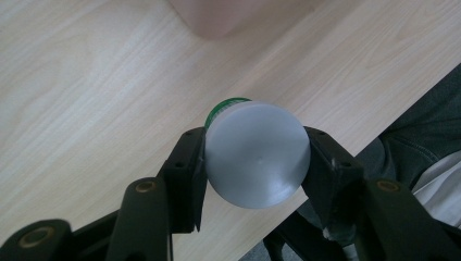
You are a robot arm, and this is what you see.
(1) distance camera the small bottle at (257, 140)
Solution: 8.6cm.
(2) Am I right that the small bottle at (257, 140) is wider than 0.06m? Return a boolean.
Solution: False
